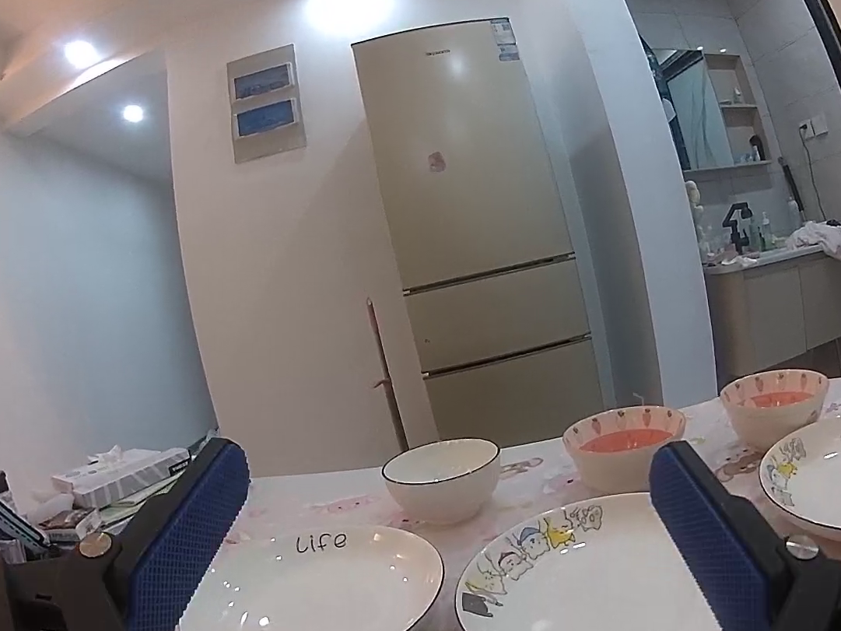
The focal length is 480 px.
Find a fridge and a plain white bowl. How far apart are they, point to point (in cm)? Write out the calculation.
Fridge: pixel (467, 183), depth ≈ 136.8 cm
Plain white bowl: pixel (440, 482), depth ≈ 39.7 cm
Gap in the image plane ≈ 51.2 cm
Depth gap = 136.8 − 39.7 = 97.1 cm
Total distance = √(gap in the image plane² + depth gap²) = √(51.2² + 97.1²) = 109.8 cm
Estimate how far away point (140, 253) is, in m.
3.210
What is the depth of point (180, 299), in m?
3.728
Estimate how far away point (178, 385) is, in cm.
342.8
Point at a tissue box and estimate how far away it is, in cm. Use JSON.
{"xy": [117, 474], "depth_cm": 48.6}
